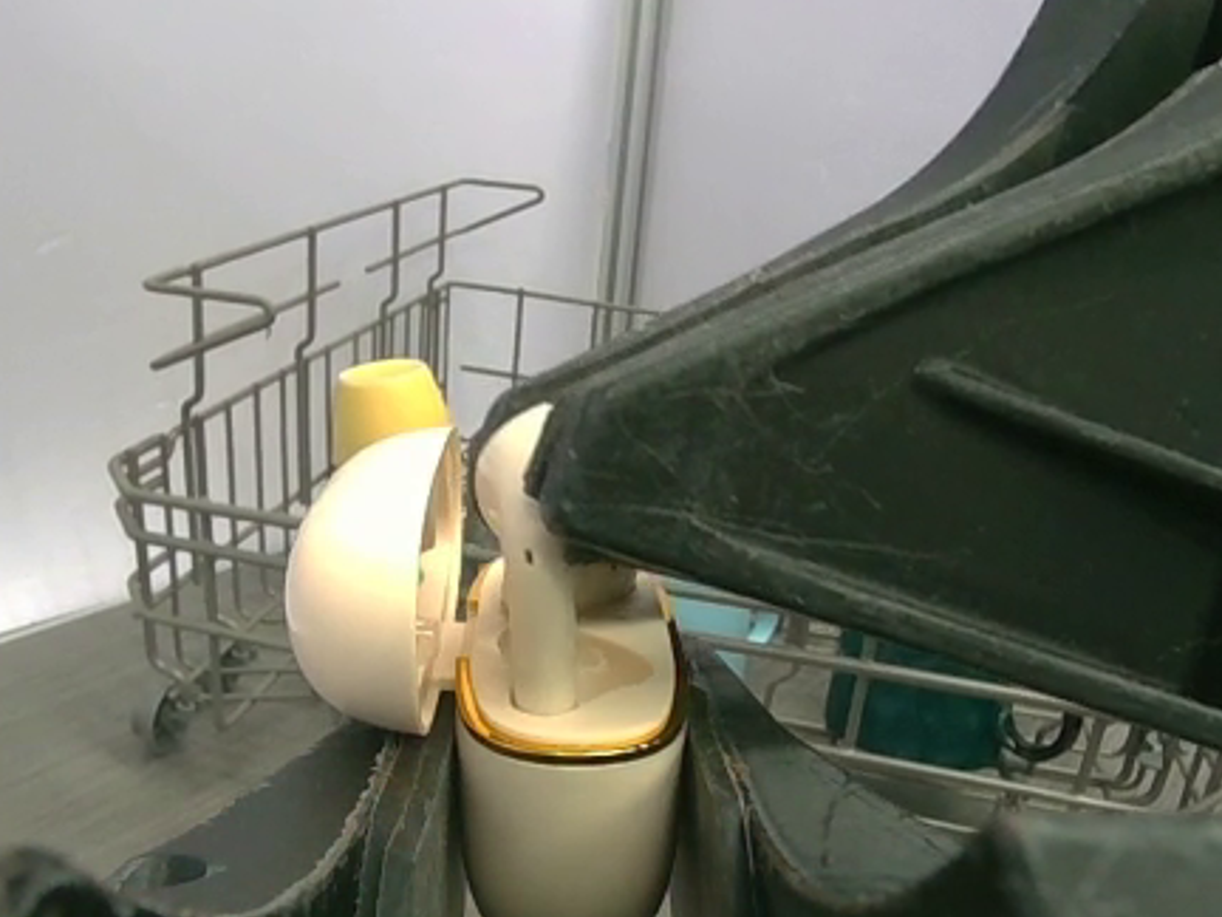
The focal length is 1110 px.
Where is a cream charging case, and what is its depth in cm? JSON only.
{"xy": [569, 799], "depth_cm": 10.2}
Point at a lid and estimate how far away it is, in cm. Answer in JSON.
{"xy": [374, 558], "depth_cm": 9.7}
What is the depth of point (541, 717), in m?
0.104
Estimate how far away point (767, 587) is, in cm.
9.5
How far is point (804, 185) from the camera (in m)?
0.912
